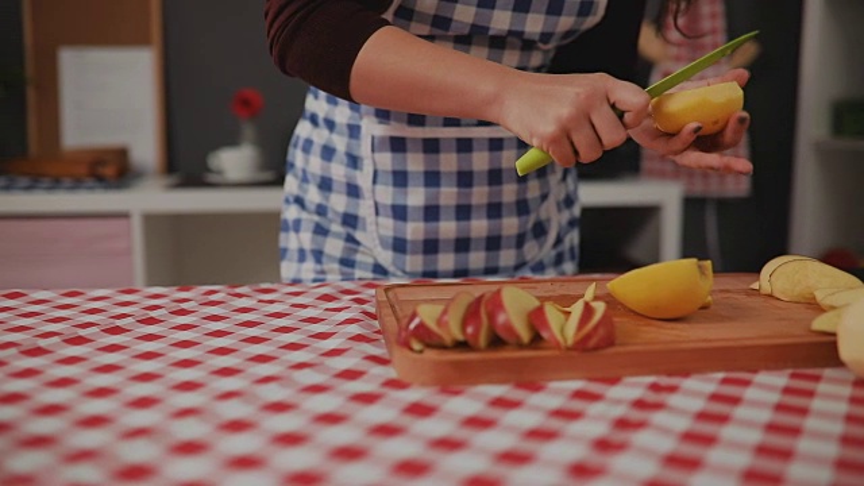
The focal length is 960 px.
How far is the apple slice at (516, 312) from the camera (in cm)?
79.3
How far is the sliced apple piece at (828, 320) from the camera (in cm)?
84.0
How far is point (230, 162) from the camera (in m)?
2.512
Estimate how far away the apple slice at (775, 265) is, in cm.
101.5
